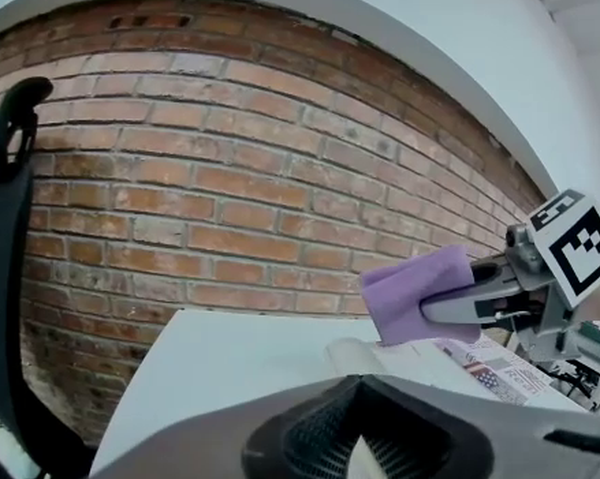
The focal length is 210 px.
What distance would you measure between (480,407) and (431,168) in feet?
2.01

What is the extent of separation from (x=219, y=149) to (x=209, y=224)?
5.88 inches

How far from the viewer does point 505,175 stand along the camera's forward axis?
56.1cm

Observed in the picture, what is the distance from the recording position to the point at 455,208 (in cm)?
53.2

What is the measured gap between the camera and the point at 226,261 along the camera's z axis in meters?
0.44

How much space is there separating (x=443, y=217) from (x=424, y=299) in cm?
47.9

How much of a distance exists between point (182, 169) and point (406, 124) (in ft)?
1.73

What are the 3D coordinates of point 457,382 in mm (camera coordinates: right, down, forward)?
(287, 271, 255)

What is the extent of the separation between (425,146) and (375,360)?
559 mm

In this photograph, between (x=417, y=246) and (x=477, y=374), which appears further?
(x=417, y=246)

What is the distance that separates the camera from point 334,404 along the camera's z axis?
67 mm

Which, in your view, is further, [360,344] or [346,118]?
[346,118]

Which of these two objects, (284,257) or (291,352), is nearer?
(291,352)

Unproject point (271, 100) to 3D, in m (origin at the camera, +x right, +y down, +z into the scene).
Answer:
(-0.071, -0.293, 0.418)

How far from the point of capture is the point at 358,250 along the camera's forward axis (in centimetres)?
49.3

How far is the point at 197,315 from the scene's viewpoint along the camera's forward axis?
0.42 m

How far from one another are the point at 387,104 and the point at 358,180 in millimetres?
220

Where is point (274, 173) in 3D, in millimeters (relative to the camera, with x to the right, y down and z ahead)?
(-56, -136, 439)

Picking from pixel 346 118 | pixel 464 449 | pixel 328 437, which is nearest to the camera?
pixel 464 449

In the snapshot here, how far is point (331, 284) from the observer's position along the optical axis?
0.49 meters

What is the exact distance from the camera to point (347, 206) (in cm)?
47.4

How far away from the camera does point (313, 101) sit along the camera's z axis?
431 mm

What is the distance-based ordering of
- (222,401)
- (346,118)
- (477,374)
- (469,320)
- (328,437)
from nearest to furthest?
(328,437) → (469,320) → (222,401) → (477,374) → (346,118)
